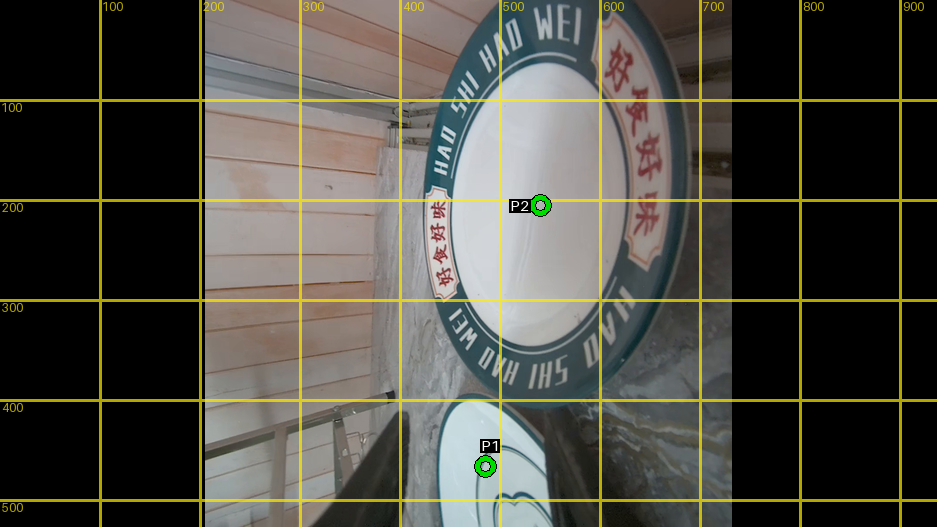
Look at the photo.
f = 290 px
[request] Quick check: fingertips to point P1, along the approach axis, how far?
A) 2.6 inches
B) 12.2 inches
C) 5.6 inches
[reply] A
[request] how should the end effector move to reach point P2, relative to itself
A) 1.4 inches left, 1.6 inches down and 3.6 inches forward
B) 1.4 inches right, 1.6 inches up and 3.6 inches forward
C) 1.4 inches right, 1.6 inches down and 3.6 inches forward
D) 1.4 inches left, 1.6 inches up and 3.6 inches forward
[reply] B
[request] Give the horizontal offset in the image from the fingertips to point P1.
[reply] 0.4 inches right
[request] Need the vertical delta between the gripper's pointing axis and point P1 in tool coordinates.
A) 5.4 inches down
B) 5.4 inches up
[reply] A
